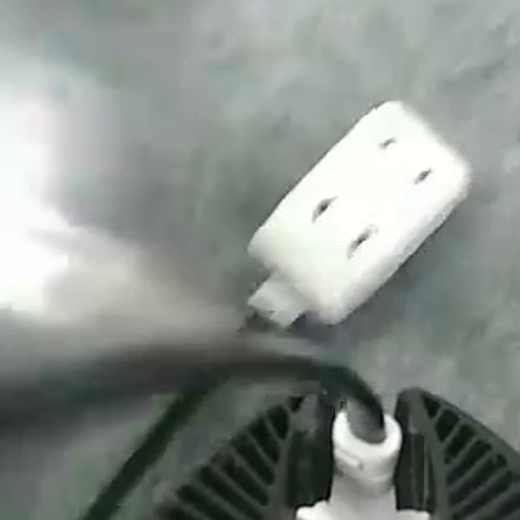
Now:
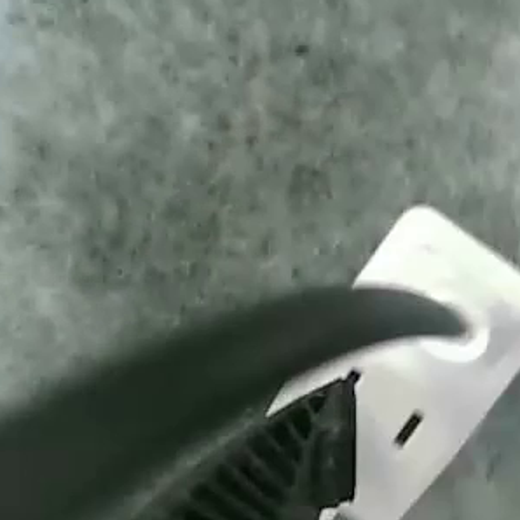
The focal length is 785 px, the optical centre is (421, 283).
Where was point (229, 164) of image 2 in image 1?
[193, 192]
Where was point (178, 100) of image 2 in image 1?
[166, 146]
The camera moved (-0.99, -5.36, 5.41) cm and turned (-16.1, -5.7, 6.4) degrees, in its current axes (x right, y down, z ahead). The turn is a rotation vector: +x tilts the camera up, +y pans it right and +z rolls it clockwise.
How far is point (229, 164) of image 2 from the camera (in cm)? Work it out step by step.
Match in image 1: (193, 192)
Lens distortion: small
Without the rotation = (193, 192) rotated by (16.1, 5.7, -6.4) degrees = (241, -16)
Disparity in y = -16 − 164 = -180 px
Pixels from centre = -16 − 283 = -299 px
Depth = (focal length × move down − pixels from centre × move ahead) ÷ disparity = (785 × (-5.36) − (-299) × 5.41) ÷ (-180) = (-4207.6 − (-1617.59)) ÷ (-180) = -2590.01 ÷ (-180) = 14.4 cm
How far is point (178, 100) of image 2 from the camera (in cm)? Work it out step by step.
Match in image 1: (166, 146)
Lens distortion: small
Without the rotation = (166, 146) rotated by (16.1, 5.7, -6.4) degrees = (205, -63)
Disparity in y = -63 − 100 = -163 px
Pixels from centre = -63 − 283 = -346 px
Depth = (focal length × move down − pixels from centre × move ahead) ÷ disparity = (785 × (-5.36) − (-346) × 5.41) ÷ (-163) = (-4207.6 − (-1871.86)) ÷ (-163) = -2335.74 ÷ (-163) = 14.3 cm
